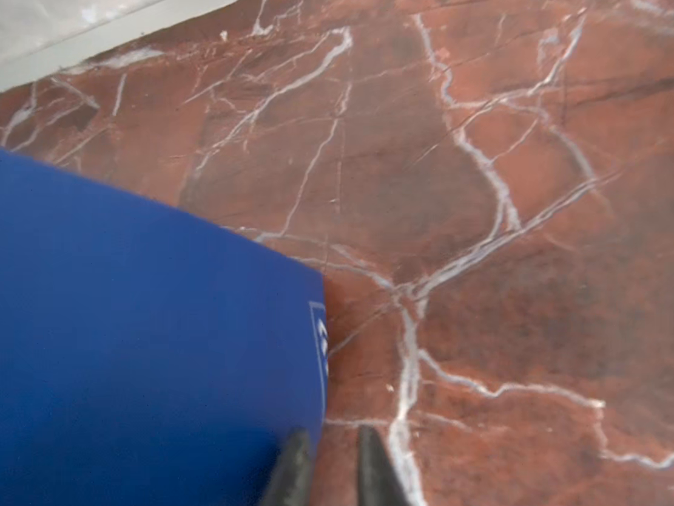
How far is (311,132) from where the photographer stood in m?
0.174

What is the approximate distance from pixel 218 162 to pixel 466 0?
0.127 meters

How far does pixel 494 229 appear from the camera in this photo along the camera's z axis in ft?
0.501

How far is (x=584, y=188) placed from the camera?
0.148 m

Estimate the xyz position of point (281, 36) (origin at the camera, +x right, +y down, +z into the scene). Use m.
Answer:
(-0.026, -0.095, 0.184)

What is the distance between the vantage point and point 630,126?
0.484 ft

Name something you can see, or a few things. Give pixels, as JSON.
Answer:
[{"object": "blue-and-cream non-woven takeout bag", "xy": [14, 316]}]

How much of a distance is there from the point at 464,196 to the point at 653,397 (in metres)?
0.084

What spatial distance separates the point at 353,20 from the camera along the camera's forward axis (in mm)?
177

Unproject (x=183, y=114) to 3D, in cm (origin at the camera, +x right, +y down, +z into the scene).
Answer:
(-7.4, -6.2, 18.9)

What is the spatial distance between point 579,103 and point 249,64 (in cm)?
14.1

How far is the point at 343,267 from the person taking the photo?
16.3cm

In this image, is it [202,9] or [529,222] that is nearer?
[529,222]

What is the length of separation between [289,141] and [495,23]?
0.098 metres

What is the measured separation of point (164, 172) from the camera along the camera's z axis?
18.7 cm

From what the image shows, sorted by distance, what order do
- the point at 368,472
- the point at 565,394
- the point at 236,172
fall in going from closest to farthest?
1. the point at 368,472
2. the point at 565,394
3. the point at 236,172

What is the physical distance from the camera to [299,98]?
0.178 meters

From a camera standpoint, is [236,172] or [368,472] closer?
[368,472]
